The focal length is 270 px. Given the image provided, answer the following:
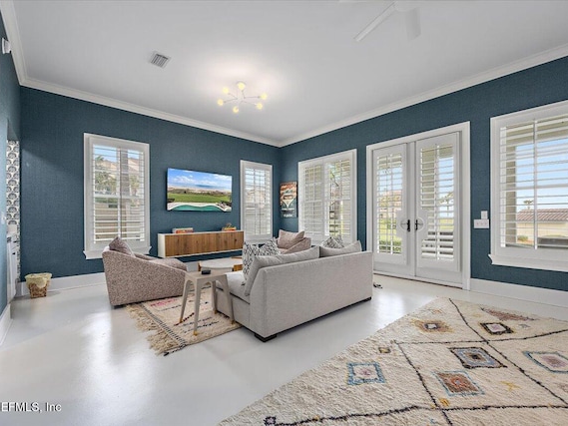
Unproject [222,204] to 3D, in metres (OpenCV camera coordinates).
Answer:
(-1.42, -0.20, 5.97)

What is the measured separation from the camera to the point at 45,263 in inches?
153

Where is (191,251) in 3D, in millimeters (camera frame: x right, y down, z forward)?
(-1830, 765, 5135)

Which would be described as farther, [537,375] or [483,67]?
[483,67]

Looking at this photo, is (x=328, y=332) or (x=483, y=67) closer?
(x=328, y=332)

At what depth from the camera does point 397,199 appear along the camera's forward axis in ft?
16.5

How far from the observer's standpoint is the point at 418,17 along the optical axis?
261cm

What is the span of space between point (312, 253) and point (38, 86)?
4.78m

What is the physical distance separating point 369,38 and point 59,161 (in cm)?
477

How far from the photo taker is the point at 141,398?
1.64 m

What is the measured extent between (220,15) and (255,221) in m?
4.62

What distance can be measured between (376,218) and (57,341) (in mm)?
4995

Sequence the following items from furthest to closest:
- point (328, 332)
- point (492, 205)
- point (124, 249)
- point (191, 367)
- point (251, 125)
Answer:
1. point (251, 125)
2. point (492, 205)
3. point (124, 249)
4. point (328, 332)
5. point (191, 367)

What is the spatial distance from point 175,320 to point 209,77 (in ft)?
10.8

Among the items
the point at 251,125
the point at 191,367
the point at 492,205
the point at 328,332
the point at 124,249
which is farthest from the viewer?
the point at 251,125

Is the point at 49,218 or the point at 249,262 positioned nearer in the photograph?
the point at 249,262

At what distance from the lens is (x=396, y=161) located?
506cm

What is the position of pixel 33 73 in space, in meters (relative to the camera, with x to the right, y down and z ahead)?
(-3.59, -2.00, 3.64)

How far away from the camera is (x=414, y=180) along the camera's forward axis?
4837 mm

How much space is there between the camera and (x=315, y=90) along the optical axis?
14.4 ft

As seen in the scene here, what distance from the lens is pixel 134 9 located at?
8.42ft

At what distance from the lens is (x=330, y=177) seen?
618 cm

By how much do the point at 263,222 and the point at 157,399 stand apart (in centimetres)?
537
